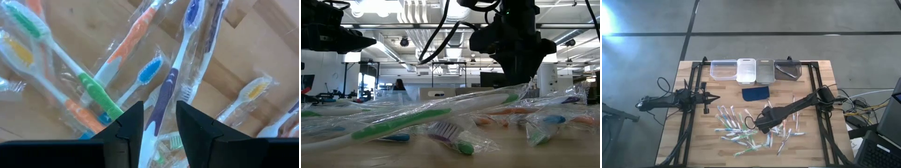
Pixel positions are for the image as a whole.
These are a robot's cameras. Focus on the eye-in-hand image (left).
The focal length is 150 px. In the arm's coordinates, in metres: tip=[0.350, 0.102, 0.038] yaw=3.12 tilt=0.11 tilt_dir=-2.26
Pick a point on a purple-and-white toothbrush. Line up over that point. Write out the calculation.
Purple-and-white toothbrush: at (164, 89)
Spot straight below the gripper: (158, 95)
Gap right in the image ≈ 0.005 m
Gap up in the image ≈ 0.005 m
Image right, in the arm's axes = (cos(yaw), sin(yaw)) = (cos(3.12), sin(3.12)) = (-1.000, 0.022)
Image up, in the arm's axes = (-sin(yaw), cos(yaw)) = (-0.022, -1.000)
Move = gap right × image right + gap up × image up = 0.005 × (-1.000, 0.022) + 0.005 × (-0.022, -1.000) = (-0.005, -0.005) m
Target = tip + move = (0.350, 0.102) + (-0.005, -0.005) = (0.345, 0.097) m
Length of the move = √((-0.005)² + (-0.005)²) = 0.007 m
Lined up before the move (within 0.02 m)? 0.007 < 0.02, so yes
